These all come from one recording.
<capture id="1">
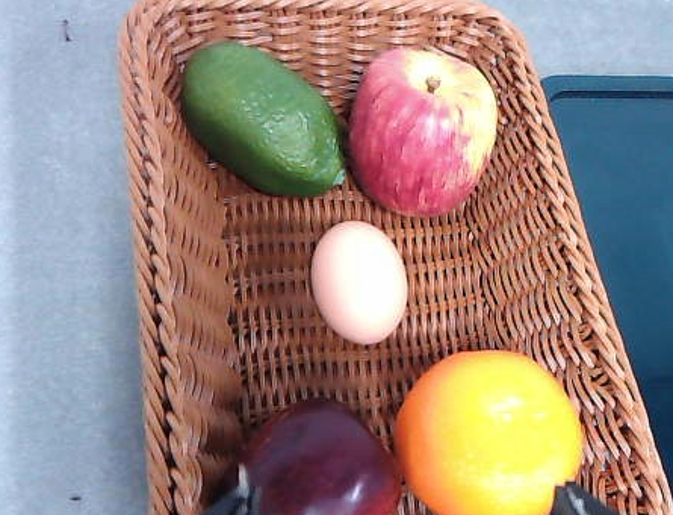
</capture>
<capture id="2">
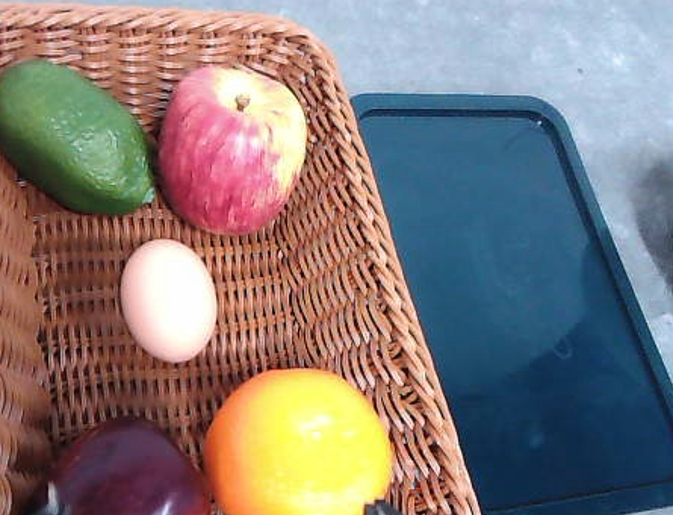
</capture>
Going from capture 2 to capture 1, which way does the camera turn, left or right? left
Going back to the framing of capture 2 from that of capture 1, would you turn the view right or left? right
